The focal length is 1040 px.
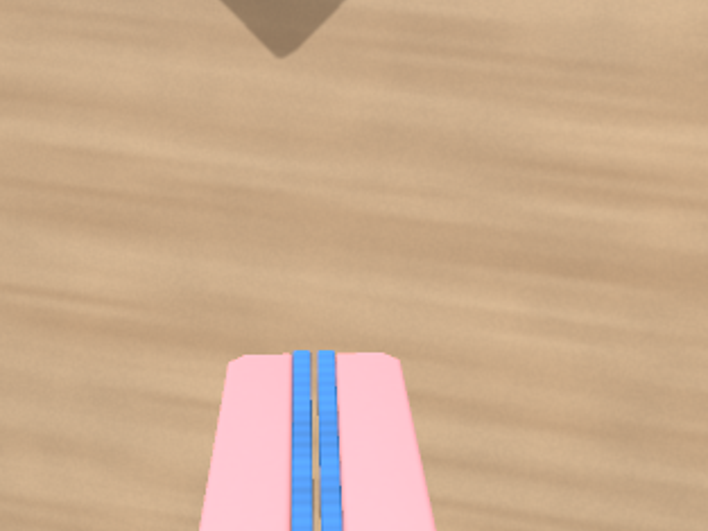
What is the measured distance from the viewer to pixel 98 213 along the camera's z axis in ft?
0.66

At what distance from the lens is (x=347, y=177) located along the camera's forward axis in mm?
197

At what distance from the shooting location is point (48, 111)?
201 millimetres

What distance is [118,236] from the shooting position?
201 mm

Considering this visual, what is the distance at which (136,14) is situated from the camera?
198mm

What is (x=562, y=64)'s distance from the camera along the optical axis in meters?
0.19

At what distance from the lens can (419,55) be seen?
194 mm
